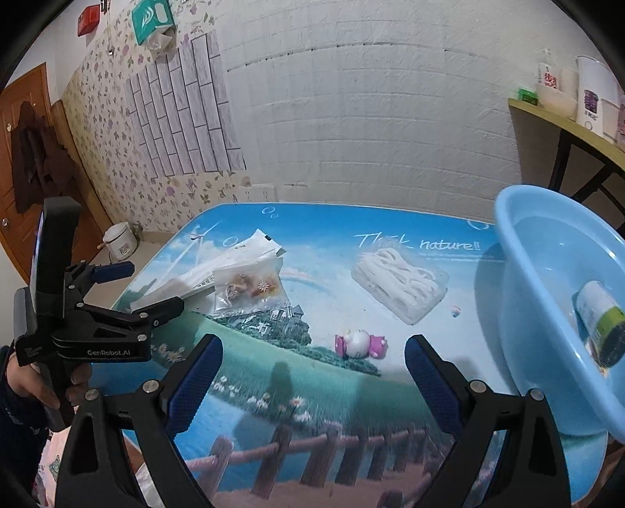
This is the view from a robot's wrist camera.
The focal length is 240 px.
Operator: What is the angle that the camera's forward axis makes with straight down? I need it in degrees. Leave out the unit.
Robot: 52
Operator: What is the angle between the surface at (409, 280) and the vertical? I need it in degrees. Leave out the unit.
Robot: 88
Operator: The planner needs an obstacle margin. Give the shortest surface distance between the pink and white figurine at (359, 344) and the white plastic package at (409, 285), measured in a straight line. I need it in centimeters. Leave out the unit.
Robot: 2.8
